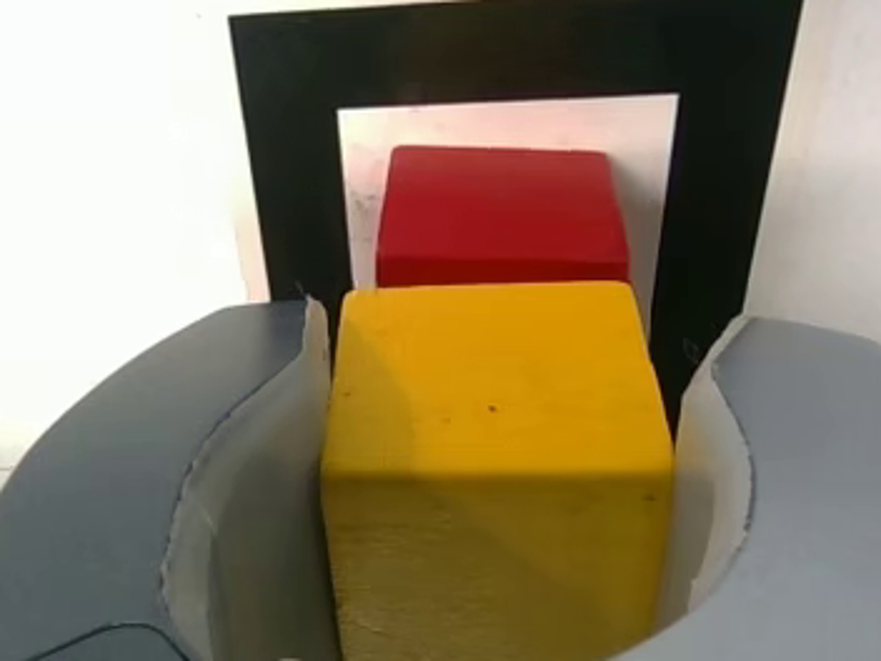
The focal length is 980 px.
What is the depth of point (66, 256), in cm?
21.0
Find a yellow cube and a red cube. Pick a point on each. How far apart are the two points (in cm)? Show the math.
Yellow cube: pixel (496, 476), depth ~ 10.8 cm
Red cube: pixel (501, 216), depth ~ 16.4 cm
Offset in the image plane ~ 4.1 cm
Depth offset = 16.4 - 10.8 = 5.6 cm
Distance = sqrt(offset in the image plane**2 + depth offset**2) = sqrt(4.1**2 + 5.6**2) = 6.9 cm
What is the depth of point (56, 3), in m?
0.176
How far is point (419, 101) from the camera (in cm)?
18.0
